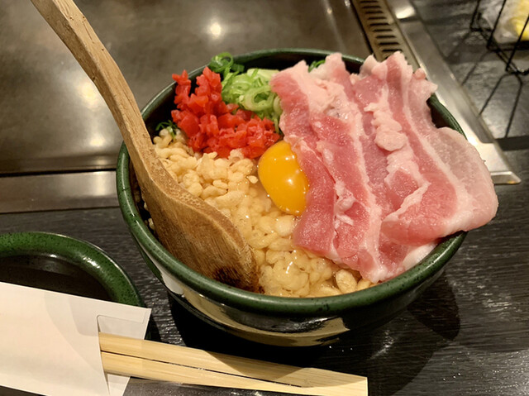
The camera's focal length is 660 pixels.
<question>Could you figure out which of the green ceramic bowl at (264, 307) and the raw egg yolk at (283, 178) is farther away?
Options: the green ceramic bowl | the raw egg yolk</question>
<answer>the raw egg yolk</answer>
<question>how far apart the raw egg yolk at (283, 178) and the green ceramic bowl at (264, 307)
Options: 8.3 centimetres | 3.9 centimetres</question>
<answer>8.3 centimetres</answer>
